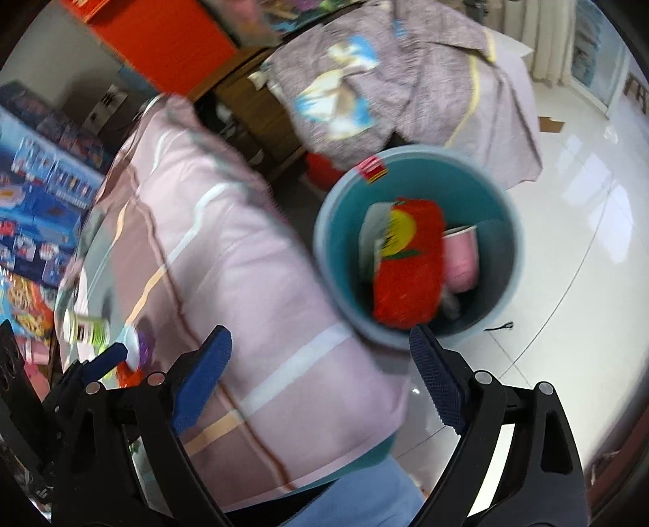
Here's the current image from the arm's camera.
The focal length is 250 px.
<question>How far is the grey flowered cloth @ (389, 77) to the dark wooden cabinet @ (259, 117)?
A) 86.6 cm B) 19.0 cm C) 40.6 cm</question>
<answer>C</answer>
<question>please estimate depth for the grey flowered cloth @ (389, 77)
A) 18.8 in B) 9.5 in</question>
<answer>B</answer>
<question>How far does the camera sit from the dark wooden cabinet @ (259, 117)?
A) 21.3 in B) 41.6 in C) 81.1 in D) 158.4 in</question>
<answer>A</answer>
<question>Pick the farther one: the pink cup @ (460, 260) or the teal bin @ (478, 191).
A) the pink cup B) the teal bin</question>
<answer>A</answer>
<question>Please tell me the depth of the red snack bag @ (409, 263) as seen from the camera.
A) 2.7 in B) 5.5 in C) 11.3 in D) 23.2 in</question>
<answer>C</answer>
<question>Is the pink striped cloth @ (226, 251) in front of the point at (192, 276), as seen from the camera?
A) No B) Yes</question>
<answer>B</answer>
